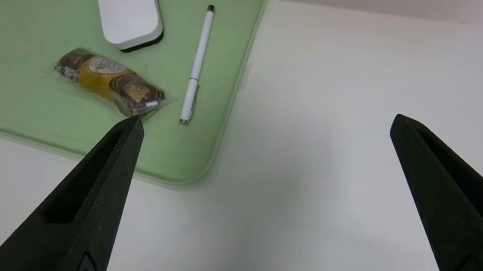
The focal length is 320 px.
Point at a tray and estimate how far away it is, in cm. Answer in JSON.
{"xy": [26, 18], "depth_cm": 39.5}
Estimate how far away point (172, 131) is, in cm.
31.6
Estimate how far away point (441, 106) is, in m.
0.286
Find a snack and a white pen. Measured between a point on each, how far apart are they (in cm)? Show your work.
Snack: at (103, 78), depth: about 30.3 cm
White pen: at (192, 88), depth: about 31.9 cm
Gap across the image: about 8.1 cm
Depth gap = 31.9 - 30.3 = 1.6 cm
Total distance = sqrt(gap across the image^2 + depth gap^2) = sqrt(8.1^2 + 1.6^2) = 8.3 cm
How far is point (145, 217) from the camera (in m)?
0.295
